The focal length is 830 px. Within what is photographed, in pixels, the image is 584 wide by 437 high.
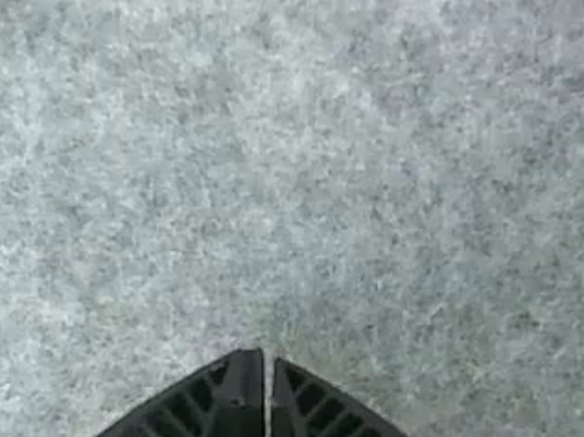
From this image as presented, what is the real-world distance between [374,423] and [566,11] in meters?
0.080

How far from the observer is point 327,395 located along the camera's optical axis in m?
0.117

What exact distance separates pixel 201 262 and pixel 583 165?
2.65 inches

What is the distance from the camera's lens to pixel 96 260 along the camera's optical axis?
5.71 inches

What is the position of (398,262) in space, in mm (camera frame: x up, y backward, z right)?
(-8, -140, 18)

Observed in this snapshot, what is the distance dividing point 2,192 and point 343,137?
0.061 m

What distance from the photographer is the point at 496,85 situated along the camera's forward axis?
0.143 m

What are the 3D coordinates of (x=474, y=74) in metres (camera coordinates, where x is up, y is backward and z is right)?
(0.025, -0.144, 0.032)

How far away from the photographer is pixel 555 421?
13.5cm

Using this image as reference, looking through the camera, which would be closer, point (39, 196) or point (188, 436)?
point (188, 436)

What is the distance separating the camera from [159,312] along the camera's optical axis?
0.143 meters

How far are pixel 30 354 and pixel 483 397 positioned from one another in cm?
7.7

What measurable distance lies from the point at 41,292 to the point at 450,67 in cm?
8.1

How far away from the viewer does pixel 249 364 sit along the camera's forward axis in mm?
125

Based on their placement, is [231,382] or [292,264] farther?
[292,264]

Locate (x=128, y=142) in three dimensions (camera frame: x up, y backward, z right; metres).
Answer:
(0.013, -0.148, -0.029)

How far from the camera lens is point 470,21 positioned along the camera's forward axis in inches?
5.71

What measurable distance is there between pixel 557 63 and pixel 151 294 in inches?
3.16

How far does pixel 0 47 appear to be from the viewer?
15.2 cm

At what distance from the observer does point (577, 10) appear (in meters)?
0.144

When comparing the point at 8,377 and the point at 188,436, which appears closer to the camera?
the point at 188,436
